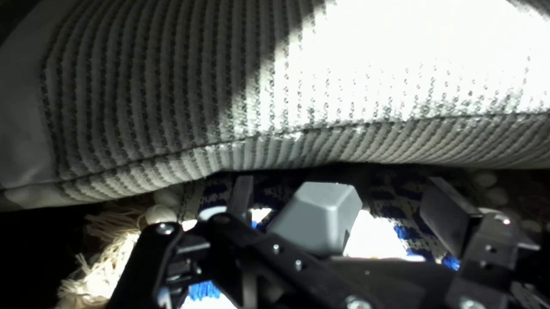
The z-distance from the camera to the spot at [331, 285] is 7.5 cm.
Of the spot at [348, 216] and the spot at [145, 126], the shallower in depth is the spot at [145, 126].
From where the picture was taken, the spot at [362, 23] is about 16.7 cm away.
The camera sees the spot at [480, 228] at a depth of 11.1 cm.
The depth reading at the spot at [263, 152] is 18.6 cm.
